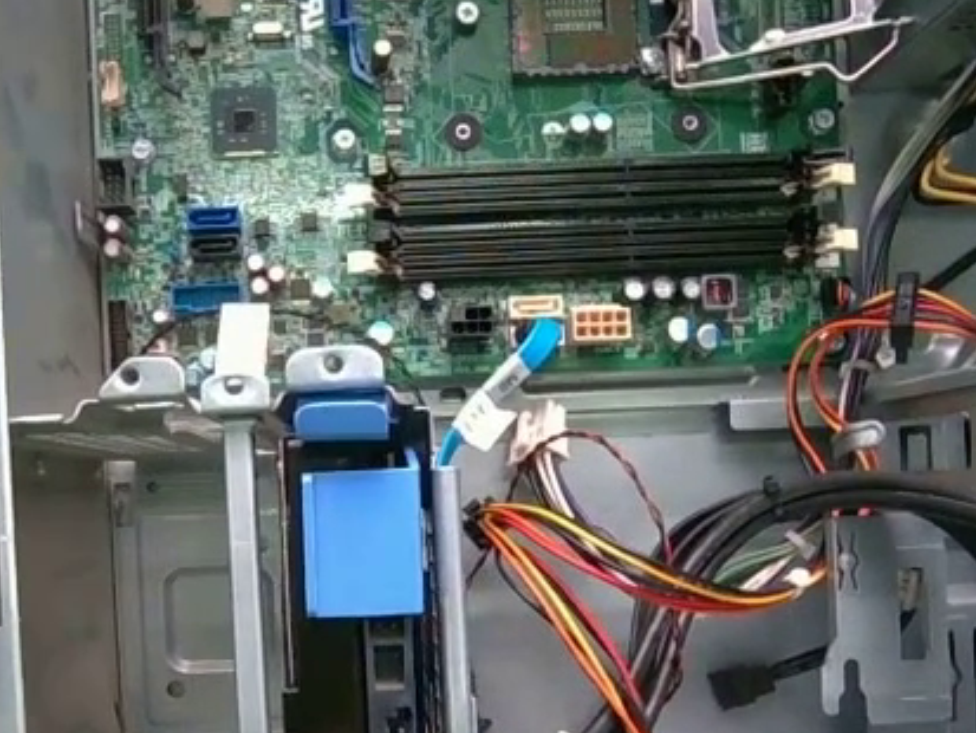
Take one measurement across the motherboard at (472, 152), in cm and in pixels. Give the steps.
Real span ≈ 24.4 cm
Edges: (100, 152), (833, 152)
Span in the image = 833 - 100 = 733 px
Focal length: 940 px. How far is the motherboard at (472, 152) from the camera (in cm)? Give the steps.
Distance from the camera = focal length * real span / span in the image = 940 * 24.4 / 733 = 31.3 cm
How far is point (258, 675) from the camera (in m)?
0.174
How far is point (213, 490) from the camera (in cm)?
32.8
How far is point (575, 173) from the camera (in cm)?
31.0
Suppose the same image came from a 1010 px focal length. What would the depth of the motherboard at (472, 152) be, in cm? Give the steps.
Distance from the camera = focal length * real span / span in the image = 1010 * 24.4 / 733 = 33.6 cm
